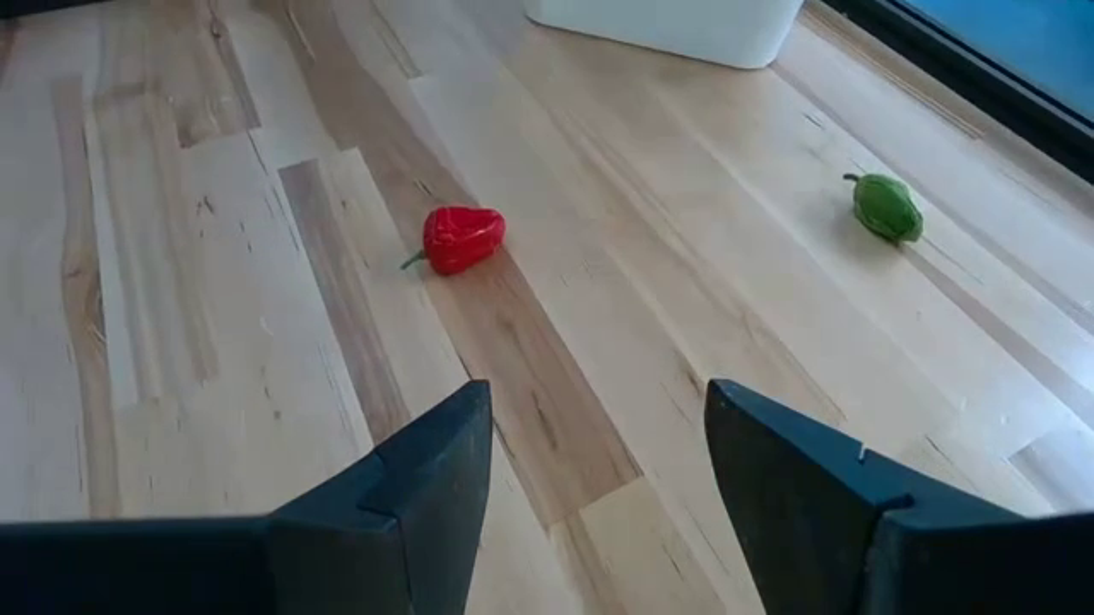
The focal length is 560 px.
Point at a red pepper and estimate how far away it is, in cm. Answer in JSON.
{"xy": [462, 238], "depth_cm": 25.2}
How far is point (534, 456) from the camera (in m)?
0.213
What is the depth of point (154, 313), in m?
0.242
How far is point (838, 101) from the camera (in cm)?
34.8
